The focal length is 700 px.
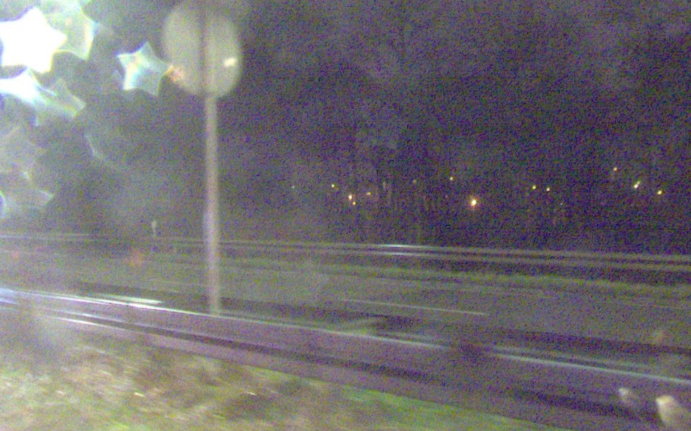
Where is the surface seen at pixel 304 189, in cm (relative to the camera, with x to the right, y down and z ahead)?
(-360, -232, 6306)

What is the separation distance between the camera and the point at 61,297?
619 cm

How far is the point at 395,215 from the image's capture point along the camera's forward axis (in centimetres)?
2423

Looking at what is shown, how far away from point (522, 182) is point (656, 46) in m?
9.89

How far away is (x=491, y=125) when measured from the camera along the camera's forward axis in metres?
34.5

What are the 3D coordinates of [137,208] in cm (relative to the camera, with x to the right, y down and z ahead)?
(-946, -31, 3211)

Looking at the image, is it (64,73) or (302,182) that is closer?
(302,182)

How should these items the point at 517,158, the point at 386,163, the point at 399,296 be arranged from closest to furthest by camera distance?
the point at 399,296 < the point at 517,158 < the point at 386,163

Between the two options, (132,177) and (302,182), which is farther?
(302,182)

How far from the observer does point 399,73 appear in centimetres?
4608

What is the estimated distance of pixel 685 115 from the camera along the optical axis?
23.2m

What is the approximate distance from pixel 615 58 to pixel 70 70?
5896 centimetres

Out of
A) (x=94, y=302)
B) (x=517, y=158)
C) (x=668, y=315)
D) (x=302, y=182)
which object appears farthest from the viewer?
(x=302, y=182)

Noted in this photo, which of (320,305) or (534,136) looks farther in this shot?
(534,136)

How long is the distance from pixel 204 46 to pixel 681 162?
2322cm

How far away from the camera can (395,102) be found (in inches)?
1839

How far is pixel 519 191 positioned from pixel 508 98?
6.08m

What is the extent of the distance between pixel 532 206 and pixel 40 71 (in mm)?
55527

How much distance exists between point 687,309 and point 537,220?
16.7m

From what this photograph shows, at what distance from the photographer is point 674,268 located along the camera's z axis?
1278cm

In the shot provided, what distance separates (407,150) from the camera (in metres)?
46.5

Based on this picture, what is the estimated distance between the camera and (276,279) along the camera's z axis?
1747cm

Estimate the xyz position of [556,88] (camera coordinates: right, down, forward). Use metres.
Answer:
(9.40, -5.48, 31.02)
